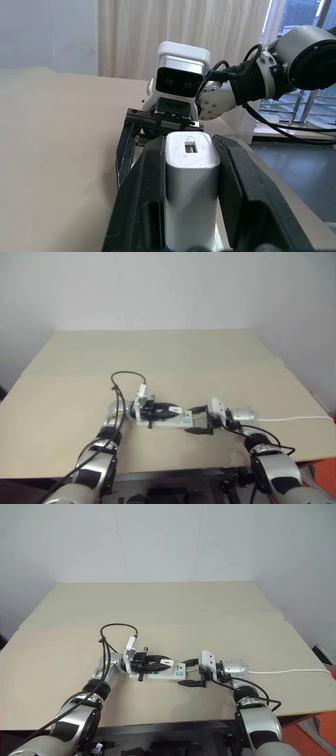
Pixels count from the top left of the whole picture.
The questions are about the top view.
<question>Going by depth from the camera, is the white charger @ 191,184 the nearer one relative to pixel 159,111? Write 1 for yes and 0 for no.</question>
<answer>1</answer>
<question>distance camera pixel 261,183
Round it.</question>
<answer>Roughly 7 cm.</answer>
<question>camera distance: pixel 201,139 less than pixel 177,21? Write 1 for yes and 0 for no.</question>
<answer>1</answer>
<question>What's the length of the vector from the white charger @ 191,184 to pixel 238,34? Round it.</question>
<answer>Straight line: 138 cm.</answer>
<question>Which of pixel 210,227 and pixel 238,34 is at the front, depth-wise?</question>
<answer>The nearer one is pixel 210,227.</answer>
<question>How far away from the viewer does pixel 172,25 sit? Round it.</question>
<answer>It's about 118 cm away.</answer>
